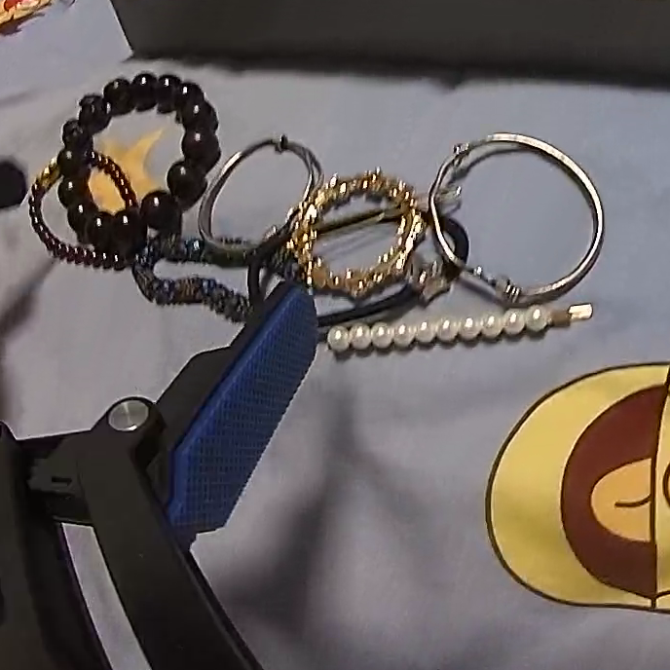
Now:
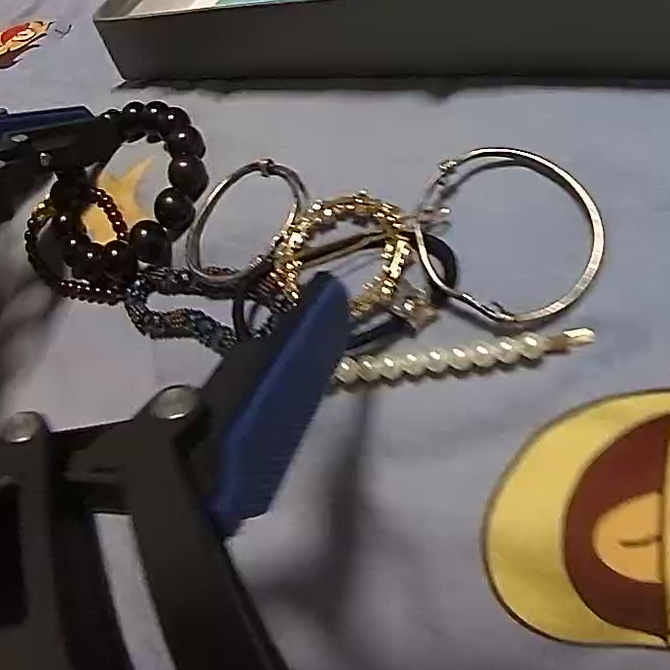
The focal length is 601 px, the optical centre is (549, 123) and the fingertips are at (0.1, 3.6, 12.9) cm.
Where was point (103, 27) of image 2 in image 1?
[117, 0]
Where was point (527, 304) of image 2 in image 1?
[533, 280]
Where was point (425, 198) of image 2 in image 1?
[438, 178]
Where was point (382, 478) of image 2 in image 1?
[392, 440]
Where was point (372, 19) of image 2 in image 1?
[384, 9]
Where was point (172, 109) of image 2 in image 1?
[186, 83]
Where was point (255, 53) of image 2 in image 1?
[268, 33]
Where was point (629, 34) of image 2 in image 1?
[633, 37]
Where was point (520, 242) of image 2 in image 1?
[527, 223]
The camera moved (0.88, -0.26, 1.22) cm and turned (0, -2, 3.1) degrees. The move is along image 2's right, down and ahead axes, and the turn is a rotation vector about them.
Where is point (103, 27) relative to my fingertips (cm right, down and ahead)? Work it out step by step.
In image 1: (117, 0)
Lens distortion: too large to triangulate
Depth ≈ 21.2 cm
Right of the camera ≈ -20.0 cm
Down from the camera ≈ -4.3 cm
Offset = (right, down, depth) - fingertips = (-20.0, -4.3, 21.2) - (0.1, 3.6, 12.9) = (-20.1, -7.9, 8.3) cm
Between the fingers? no
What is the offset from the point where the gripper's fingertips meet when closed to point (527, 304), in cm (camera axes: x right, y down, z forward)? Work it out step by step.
In image 1: (533, 280)
Lens distortion: small
Corrected for the turn = (533, 280) rotated by (0, 2, -3.1) degrees = (562, 280)
Disparity in x = 562 - 527 = 35 px
Pixels from centre = 562 - 549 = 13 px
Depth = (focal length * move right - pixels from centre * move ahead) / disparity = (601 * 0.88 - 13 * 1.22) / 35 = (528.88 - 15.86) / 35 = 513.02 / 35 = 14.7 cm
Right of the camera ≈ -0.6 cm
Down from the camera ≈ 4.6 cm
Offset = (right, down, depth) - fingertips = (-0.6, 4.6, 14.7) - (0.1, 3.6, 12.9) = (-0.7, 1.0, 1.8) cm
Between the fingers? maybe
